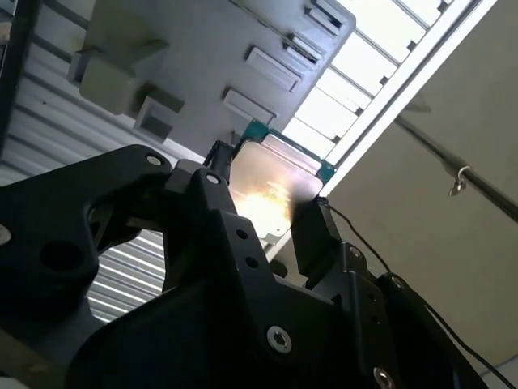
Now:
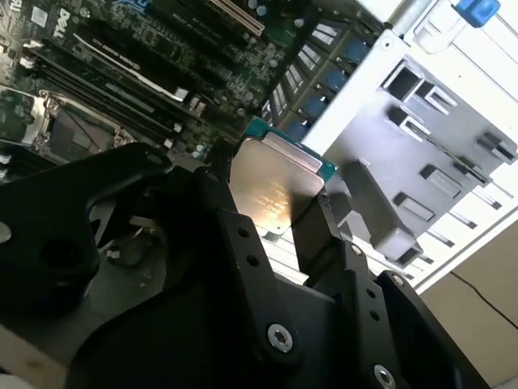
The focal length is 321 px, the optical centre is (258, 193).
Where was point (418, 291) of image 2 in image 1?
hidden
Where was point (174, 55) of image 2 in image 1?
out of view
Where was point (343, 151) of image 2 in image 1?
[139, 25]
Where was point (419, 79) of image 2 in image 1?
out of view
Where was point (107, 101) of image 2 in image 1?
out of view
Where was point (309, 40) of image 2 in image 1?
out of view
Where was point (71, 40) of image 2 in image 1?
out of view
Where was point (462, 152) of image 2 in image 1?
[289, 26]
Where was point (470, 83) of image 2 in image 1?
out of view
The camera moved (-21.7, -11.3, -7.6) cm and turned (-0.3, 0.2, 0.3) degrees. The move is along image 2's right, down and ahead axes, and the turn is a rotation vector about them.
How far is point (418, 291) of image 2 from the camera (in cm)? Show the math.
Match in image 1: hidden, so can't triangulate
Estimated depth ≈ 51.8 cm
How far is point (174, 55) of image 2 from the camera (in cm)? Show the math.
Match in image 1: out of view, so can't triangulate
Estimated depth ≈ 30.5 cm
